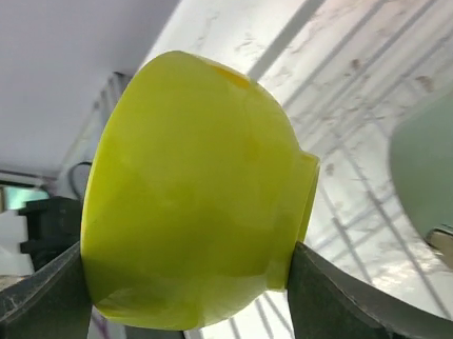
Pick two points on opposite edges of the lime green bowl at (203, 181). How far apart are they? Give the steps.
True size ≈ 9.2 cm
Edges: (162, 328), (235, 72)
Size in pixels = √((235 - 162)² + (328 - 72)²) = 266 px
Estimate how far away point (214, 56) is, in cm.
48.0
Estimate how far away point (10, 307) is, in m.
0.086
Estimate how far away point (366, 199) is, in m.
0.305
